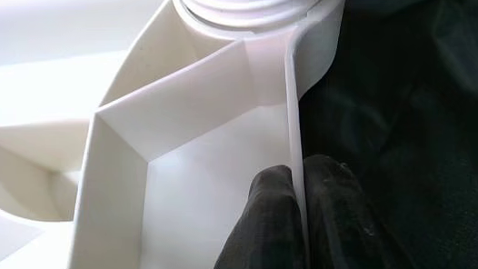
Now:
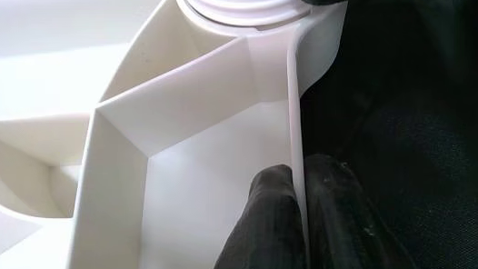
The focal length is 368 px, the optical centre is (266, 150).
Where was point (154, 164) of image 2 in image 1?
[154, 169]
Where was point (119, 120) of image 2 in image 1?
[119, 124]
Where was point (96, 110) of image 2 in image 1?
[96, 114]
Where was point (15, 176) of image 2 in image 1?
[14, 177]
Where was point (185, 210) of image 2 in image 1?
[183, 215]
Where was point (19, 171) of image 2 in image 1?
[18, 172]
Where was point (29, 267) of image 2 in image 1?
out of view
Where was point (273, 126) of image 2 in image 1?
[273, 133]
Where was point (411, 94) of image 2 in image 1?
[413, 103]
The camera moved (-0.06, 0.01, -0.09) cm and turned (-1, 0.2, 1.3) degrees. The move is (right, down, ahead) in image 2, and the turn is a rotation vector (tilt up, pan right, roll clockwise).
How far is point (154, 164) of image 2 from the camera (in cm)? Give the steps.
Same point in image 1: (154, 169)
Lens distortion: small
Corrected for the turn = (154, 169) rotated by (1, -0.2, -1.3) degrees = (153, 165)
Shift in x = 153 - 154 = -1 px, too small to triangulate
Estimated depth ~ 14.6 cm
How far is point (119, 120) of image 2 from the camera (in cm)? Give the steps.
Same point in image 1: (119, 124)
Lens distortion: small
Corrected for the turn = (119, 124) rotated by (1, -0.2, -1.3) degrees = (117, 121)
Shift in x = 117 - 119 = -2 px, too small to triangulate
Estimated depth ~ 13.1 cm
